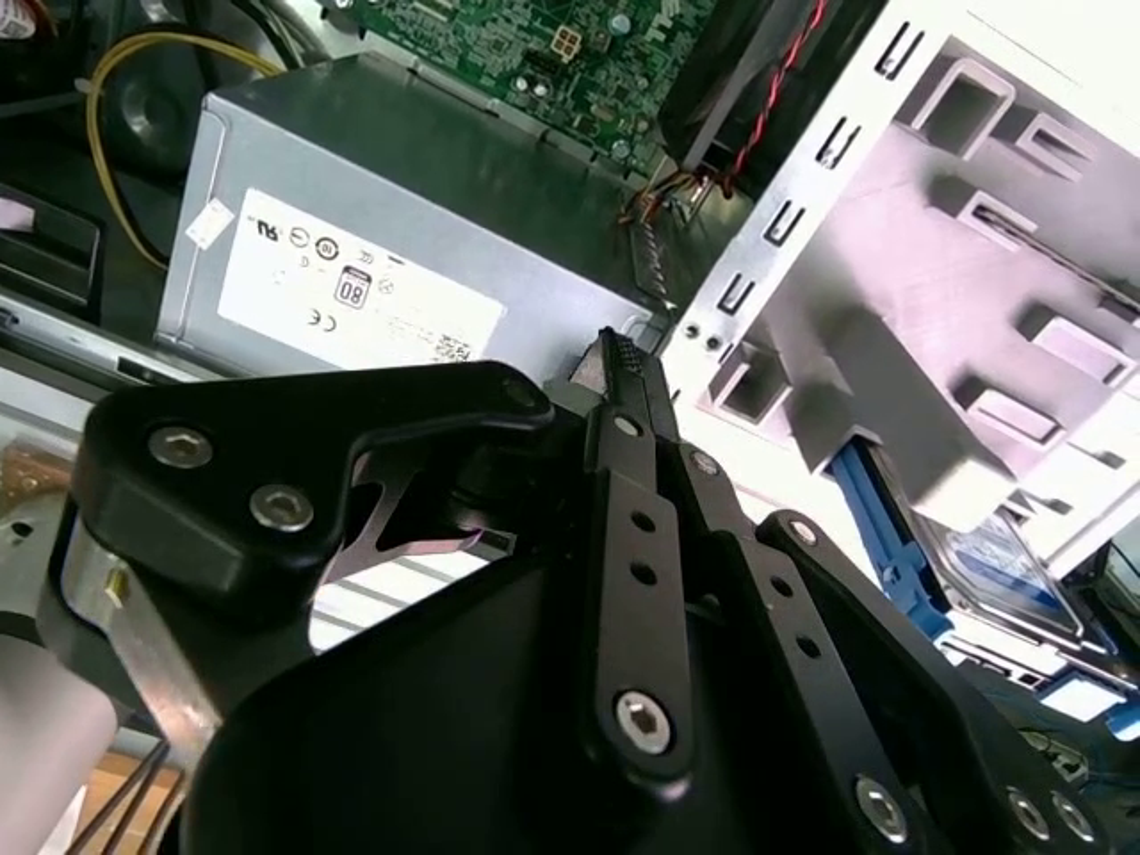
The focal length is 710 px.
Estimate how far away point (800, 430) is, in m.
0.397
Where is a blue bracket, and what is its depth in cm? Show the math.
Pixel: (900, 561)
Opposite edges: (868, 552), (909, 534)
Span in the image = √((909 - 868)² + (552 - 534)²) = 45 px
Actual span ≈ 1.9 cm
Distance = focal length · actual span / span in the image = 710 · 1.9 / 45 = 30.0 cm
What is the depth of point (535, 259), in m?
0.201
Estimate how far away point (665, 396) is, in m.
0.146
